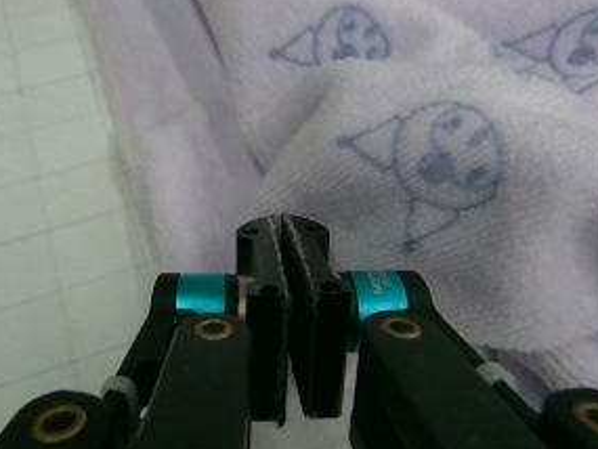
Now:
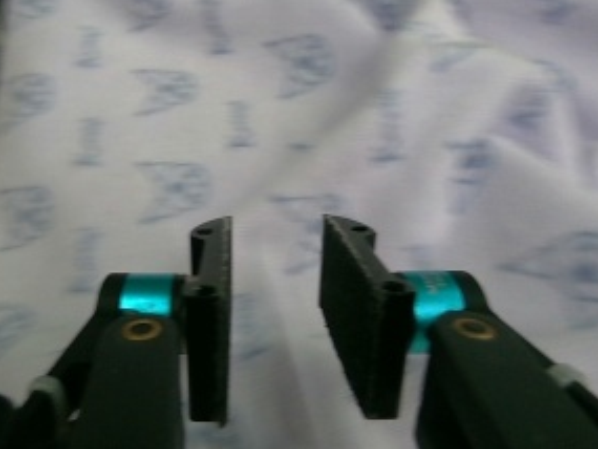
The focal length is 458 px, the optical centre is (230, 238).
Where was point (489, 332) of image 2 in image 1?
on the gripper
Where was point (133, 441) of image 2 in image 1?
on the gripper
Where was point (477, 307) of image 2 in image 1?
on the gripper
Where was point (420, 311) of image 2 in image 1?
on the gripper
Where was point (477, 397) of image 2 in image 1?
on the gripper
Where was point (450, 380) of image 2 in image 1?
on the gripper
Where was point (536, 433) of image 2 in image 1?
on the gripper
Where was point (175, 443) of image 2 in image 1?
on the gripper
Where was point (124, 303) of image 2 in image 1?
on the gripper
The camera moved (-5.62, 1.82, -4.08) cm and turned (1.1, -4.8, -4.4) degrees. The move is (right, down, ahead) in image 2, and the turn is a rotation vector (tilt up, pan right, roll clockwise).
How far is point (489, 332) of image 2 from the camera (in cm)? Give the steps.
Same point in image 1: it moves with the camera, so can't triangulate
Depth by eye ≈ 6.8 cm
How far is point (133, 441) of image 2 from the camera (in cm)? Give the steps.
Same point in image 1: it moves with the camera, so can't triangulate
Depth by eye ≈ 5.0 cm
